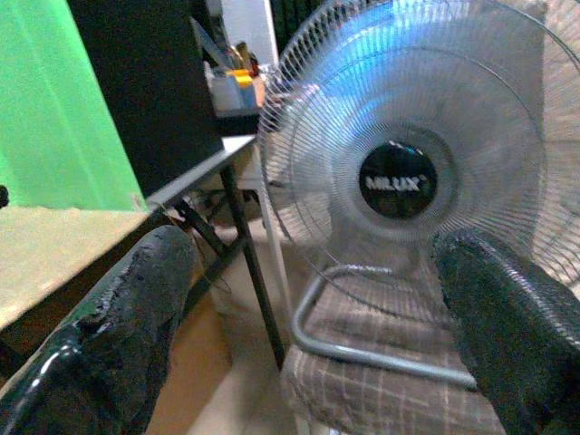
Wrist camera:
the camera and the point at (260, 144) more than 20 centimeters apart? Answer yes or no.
yes

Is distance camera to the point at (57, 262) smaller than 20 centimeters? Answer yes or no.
no

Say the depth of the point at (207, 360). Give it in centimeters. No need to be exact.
88 centimeters

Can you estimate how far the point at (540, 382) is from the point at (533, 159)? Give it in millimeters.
334 millimeters

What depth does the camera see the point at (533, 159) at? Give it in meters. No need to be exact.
0.33 meters

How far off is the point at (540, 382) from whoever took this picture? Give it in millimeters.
62 millimeters

